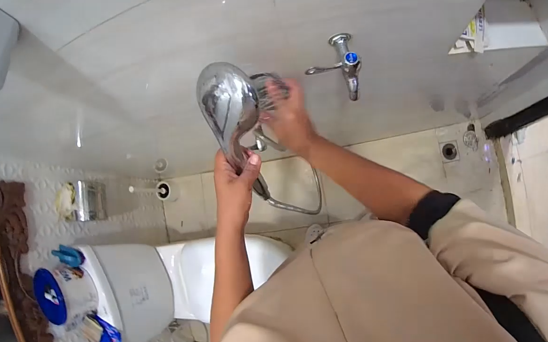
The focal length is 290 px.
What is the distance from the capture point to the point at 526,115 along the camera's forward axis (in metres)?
0.888

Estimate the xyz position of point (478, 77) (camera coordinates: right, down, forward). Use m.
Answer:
(1.047, -0.466, 1.165)

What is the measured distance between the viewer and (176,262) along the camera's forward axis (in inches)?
43.62

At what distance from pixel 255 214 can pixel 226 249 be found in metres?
1.052

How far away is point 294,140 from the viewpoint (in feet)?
1.551

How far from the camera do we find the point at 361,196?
0.411 metres

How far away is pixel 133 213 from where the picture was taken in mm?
1306

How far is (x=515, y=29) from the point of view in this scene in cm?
42.0

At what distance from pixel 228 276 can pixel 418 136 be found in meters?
1.230

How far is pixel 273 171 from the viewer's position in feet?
4.823

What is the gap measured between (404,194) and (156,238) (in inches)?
55.69

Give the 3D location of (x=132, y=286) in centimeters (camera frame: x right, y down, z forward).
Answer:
(-50.3, 41.0, 87.2)

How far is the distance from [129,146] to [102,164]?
196 mm

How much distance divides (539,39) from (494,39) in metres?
0.131

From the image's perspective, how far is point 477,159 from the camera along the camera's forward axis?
1240 millimetres

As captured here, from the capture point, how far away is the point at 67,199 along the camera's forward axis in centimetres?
84.4

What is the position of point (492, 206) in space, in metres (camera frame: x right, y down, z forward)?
(1.103, 0.214, 1.172)
